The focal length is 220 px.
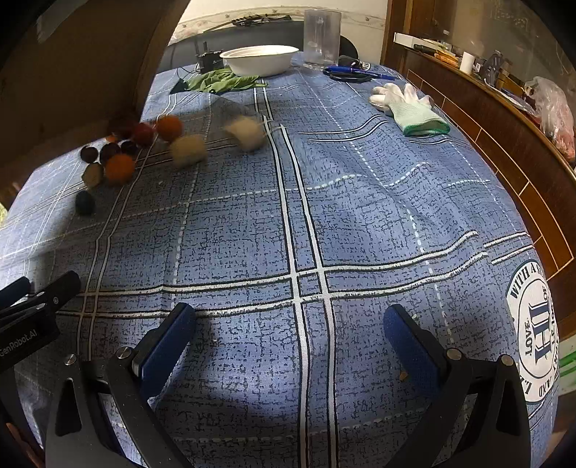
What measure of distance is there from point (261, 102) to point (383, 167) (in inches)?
7.18

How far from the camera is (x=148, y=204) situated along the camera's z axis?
0.154m

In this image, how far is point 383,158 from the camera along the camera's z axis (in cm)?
17.4

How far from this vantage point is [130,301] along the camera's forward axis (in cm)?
10.8

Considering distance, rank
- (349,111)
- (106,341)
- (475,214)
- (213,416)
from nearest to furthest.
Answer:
(213,416) → (106,341) → (475,214) → (349,111)

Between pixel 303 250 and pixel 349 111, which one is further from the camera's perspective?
pixel 349 111

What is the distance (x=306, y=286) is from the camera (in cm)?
11.2

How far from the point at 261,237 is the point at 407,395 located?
122 mm

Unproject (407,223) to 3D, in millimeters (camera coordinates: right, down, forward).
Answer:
(77, -7, 130)

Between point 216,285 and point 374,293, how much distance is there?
86 mm

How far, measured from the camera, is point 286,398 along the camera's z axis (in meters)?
0.078

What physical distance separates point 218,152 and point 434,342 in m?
0.209

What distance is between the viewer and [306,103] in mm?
249

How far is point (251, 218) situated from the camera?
14.3 cm

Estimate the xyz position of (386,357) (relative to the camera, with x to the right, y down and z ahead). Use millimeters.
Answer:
(49, 61, 92)

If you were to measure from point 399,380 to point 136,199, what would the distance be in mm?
225

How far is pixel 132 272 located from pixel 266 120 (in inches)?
6.87

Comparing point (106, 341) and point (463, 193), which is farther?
point (463, 193)

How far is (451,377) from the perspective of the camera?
46mm

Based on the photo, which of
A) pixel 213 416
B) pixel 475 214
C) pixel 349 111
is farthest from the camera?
pixel 349 111

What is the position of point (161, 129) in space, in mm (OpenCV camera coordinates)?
(-112, -95, 161)

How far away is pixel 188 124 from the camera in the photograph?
230 millimetres
